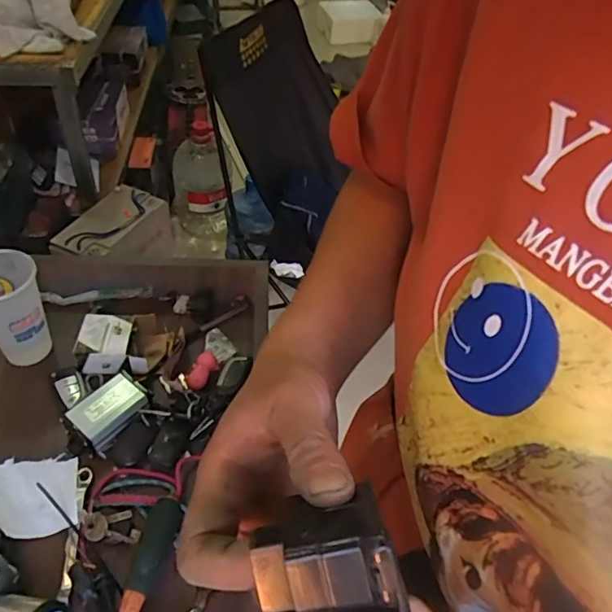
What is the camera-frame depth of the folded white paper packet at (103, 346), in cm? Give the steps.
Edge pixels: (104, 314), (104, 374)
True size across the line of sight ≈ 7.7 cm
Size in the image = 374 − 314 = 60 px
Focal length ≈ 520 px
Distance from the camera = focal length × true size / size in the image = 520 × 7.7 / 60 = 66.7 cm
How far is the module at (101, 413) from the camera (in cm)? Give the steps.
Edge pixels: (82, 435), (139, 383)
True size across the line of sight ≈ 8.8 cm
Size in the image = √((139 − 82)² + (435 − 383)²) = 77 px
Distance from the camera = focal length × true size / size in the image = 520 × 8.8 / 77 = 59.4 cm
